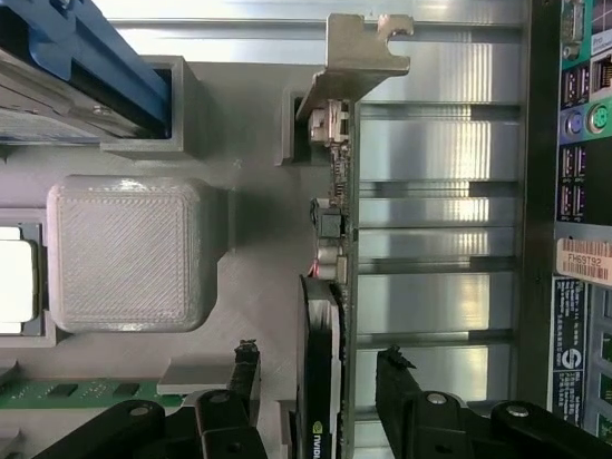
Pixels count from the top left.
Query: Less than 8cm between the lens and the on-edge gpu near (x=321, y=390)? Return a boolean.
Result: false
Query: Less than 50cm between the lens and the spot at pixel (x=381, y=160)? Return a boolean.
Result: true
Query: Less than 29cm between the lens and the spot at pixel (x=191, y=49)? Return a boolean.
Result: true
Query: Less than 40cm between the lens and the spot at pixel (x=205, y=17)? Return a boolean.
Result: true
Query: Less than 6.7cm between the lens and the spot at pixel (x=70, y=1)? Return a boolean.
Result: false
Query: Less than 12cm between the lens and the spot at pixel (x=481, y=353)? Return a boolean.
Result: false
